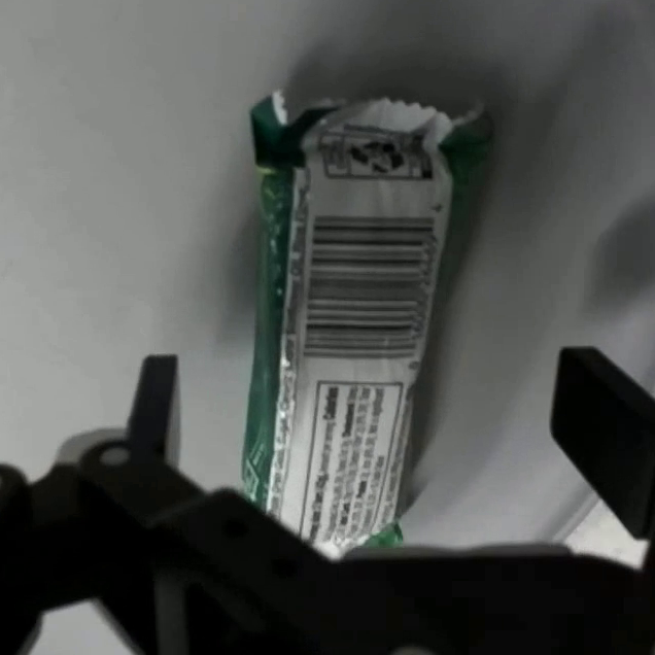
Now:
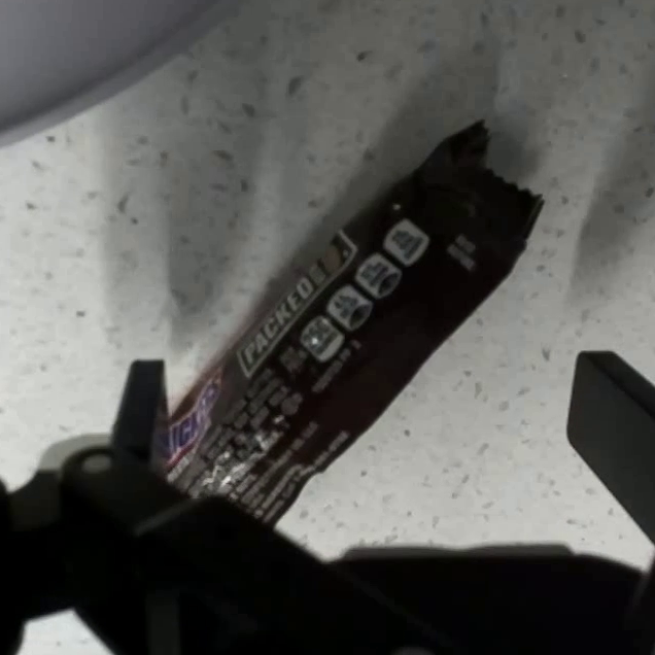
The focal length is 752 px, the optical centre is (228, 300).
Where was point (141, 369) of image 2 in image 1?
on the gripper
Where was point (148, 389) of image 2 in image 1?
on the gripper
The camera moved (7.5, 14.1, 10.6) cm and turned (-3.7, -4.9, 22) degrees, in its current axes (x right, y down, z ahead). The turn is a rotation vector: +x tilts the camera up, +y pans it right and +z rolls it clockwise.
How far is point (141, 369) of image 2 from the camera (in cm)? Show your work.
Match in image 1: it moves with the camera, so can't triangulate
Depth by eye ≈ 14.8 cm
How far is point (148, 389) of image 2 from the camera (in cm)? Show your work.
Match in image 1: it moves with the camera, so can't triangulate
Depth by eye ≈ 14.1 cm
